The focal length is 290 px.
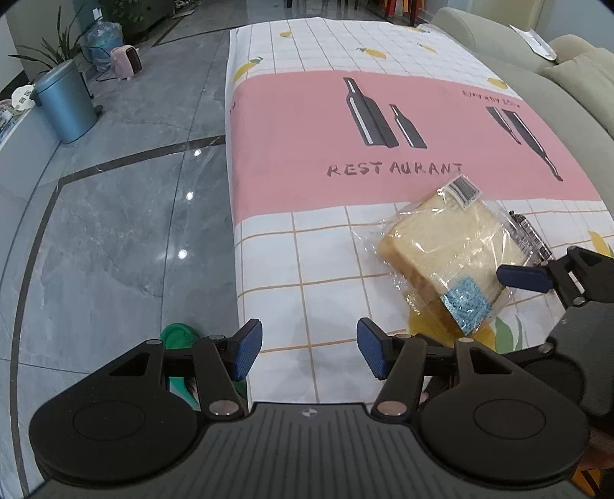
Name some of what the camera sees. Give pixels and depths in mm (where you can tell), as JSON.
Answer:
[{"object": "pale sofa", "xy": [537, 88]}, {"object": "blue bin", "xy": [67, 104]}, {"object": "small pink heater", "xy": [127, 61], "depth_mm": 1135}]

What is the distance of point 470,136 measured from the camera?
0.330m

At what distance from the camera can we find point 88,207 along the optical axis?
75.8cm

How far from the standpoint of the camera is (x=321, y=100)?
0.346 m

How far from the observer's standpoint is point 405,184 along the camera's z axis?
273mm

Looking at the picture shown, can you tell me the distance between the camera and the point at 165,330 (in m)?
0.541

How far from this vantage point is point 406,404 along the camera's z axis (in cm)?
6.1

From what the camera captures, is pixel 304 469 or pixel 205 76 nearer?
pixel 304 469

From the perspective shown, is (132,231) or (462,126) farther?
(132,231)

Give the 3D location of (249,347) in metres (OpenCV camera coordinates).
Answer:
(-0.025, 0.038, 0.115)

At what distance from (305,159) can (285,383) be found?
0.706 feet

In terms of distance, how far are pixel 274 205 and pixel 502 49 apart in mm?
1008

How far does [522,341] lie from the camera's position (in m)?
0.194

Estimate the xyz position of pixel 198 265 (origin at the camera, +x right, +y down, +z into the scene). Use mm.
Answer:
(-274, 24, 674)

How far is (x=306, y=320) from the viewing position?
0.207 m

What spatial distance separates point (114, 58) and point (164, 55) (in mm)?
396

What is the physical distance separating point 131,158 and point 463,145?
3.425 feet

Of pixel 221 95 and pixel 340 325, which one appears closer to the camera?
pixel 340 325
